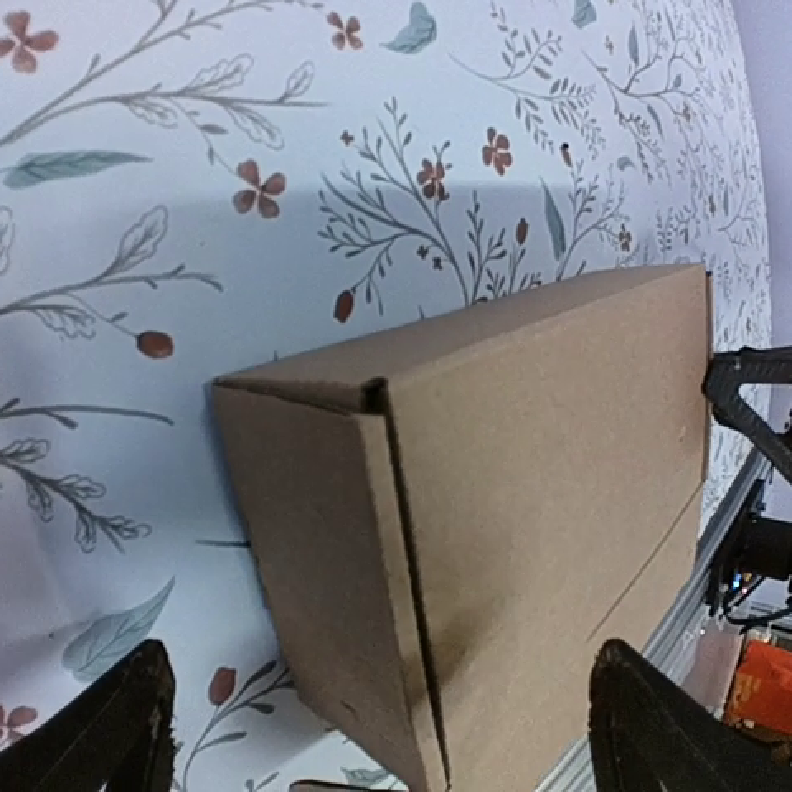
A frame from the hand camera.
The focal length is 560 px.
- gripper tip distance to the box at <469, 485> (m): 0.04
